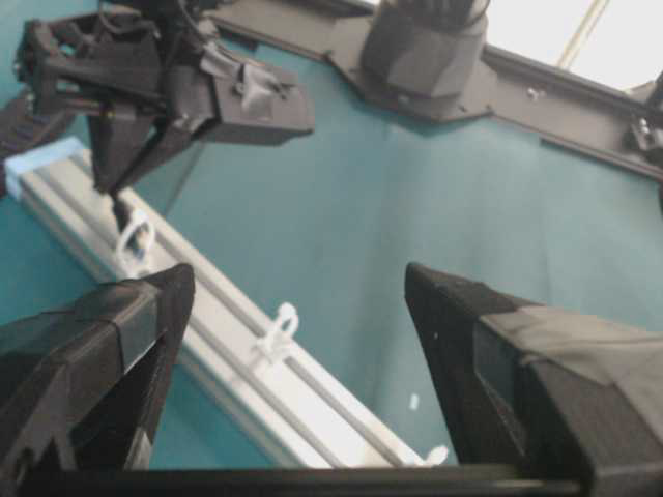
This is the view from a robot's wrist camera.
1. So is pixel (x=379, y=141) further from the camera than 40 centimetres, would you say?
yes
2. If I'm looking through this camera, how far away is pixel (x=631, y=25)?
134.3 centimetres
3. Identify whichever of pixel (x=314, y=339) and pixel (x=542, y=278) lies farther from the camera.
pixel (x=542, y=278)
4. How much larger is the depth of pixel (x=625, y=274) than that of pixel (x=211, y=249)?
10.7 centimetres
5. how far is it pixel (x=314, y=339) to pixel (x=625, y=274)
32.3 centimetres
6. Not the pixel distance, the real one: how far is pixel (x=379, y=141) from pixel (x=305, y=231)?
16.2 centimetres
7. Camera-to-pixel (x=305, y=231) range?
54.8 centimetres
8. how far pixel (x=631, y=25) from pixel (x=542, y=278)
100.0 centimetres
